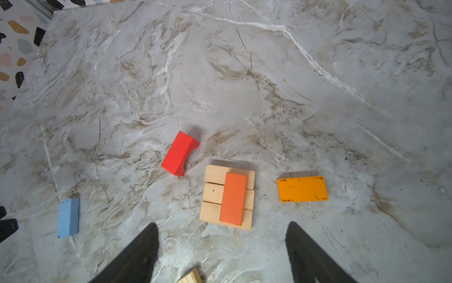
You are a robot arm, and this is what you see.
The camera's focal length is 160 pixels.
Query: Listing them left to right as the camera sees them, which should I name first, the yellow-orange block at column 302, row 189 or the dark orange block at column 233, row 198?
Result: the dark orange block
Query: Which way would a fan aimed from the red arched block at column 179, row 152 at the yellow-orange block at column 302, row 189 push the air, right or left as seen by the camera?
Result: right
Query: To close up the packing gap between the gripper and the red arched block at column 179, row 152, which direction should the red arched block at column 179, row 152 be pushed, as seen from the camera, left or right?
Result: right
